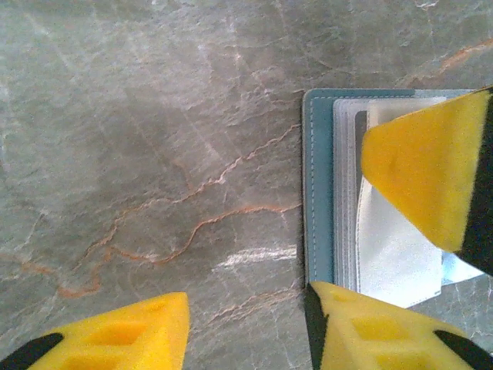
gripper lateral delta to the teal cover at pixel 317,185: 3 cm to the right
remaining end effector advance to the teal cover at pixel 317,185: 5 cm
